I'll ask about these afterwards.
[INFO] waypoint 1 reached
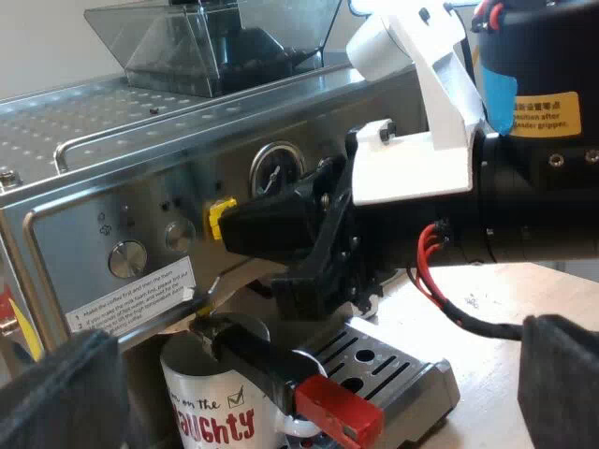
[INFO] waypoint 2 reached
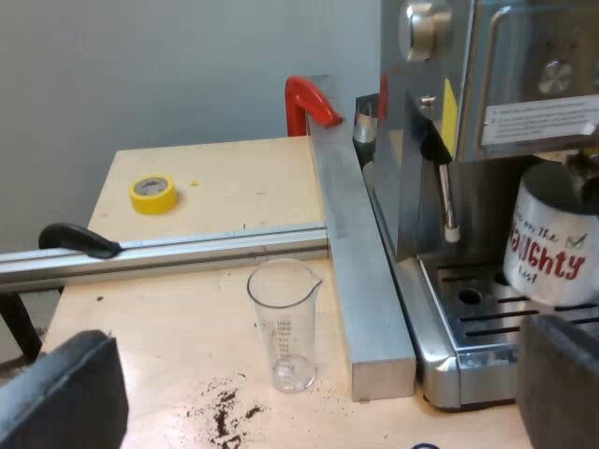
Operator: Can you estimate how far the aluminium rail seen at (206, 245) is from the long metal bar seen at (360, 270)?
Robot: 184 mm.
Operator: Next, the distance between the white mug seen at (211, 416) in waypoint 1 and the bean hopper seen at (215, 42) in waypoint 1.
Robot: 254 mm.
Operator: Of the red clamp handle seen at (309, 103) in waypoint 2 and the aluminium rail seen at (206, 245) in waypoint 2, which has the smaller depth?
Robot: The aluminium rail.
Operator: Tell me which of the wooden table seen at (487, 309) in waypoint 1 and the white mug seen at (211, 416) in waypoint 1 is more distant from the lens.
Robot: The wooden table.
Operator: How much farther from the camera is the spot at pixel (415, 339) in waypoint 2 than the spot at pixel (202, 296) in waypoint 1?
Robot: 142 mm.
